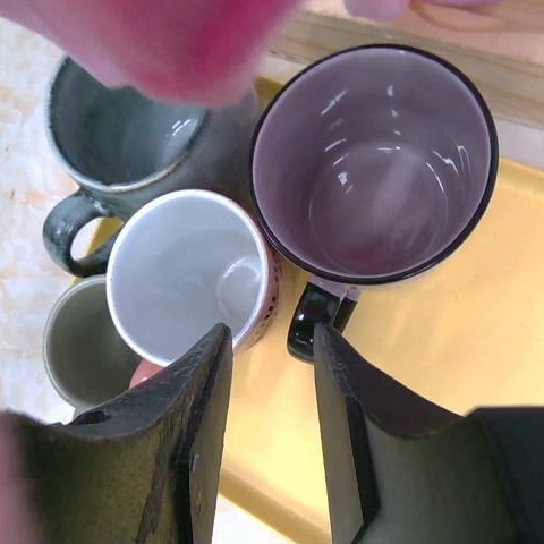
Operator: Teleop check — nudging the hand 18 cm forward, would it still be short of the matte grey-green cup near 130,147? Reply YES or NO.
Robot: NO
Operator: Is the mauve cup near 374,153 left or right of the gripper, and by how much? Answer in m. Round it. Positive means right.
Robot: 0.05
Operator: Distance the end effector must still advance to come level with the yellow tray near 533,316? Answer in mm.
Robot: 44
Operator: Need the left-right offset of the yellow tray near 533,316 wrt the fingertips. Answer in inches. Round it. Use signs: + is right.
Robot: 5
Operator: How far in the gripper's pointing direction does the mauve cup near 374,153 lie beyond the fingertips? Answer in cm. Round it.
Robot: 12
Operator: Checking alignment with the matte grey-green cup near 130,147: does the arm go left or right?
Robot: left
